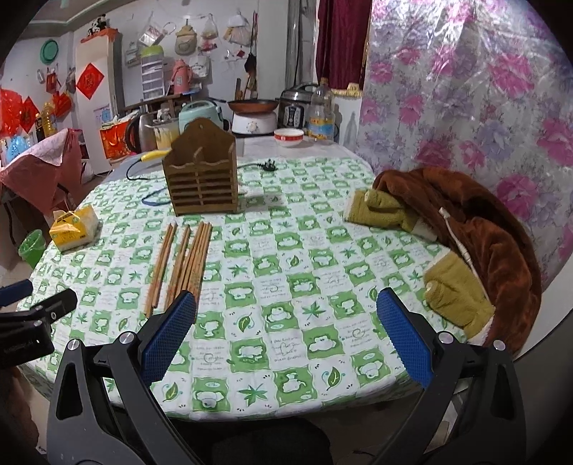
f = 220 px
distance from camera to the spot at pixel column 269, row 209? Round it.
~0.46m
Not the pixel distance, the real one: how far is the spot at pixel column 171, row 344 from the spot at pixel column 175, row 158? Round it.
~0.43m
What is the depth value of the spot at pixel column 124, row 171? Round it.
~0.67m
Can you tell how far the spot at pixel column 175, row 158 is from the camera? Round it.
~0.41m
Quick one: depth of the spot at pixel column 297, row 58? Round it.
~1.77m
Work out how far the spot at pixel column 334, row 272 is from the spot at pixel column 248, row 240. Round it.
~0.16m
